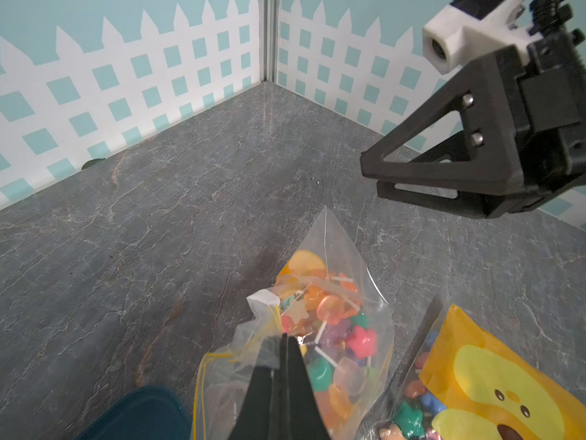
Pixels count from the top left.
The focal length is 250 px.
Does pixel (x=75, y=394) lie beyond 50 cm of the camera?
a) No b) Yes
a)
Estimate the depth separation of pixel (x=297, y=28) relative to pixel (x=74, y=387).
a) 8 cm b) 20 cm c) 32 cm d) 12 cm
c)
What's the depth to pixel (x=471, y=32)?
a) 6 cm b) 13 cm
b)
